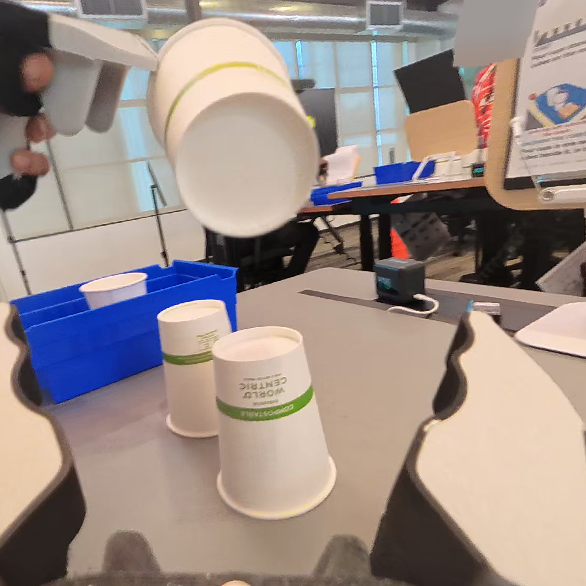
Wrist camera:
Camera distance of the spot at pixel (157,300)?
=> Close to 0.51 m.
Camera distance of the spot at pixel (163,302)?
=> Close to 0.52 m.
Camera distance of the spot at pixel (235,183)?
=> Close to 0.18 m.
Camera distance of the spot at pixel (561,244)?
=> Close to 2.55 m.
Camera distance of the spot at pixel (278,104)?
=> Close to 0.17 m.
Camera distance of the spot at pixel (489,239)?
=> Close to 2.66 m.
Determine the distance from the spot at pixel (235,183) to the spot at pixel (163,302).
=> It's about 0.37 m.
